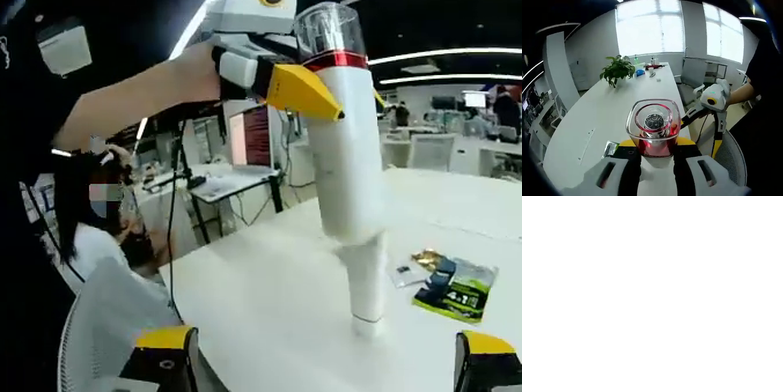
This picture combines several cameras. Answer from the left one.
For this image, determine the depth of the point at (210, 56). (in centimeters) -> 20.4 cm.
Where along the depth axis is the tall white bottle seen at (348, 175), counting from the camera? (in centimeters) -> 14.1 cm.
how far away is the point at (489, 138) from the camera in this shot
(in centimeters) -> 197.0 cm.
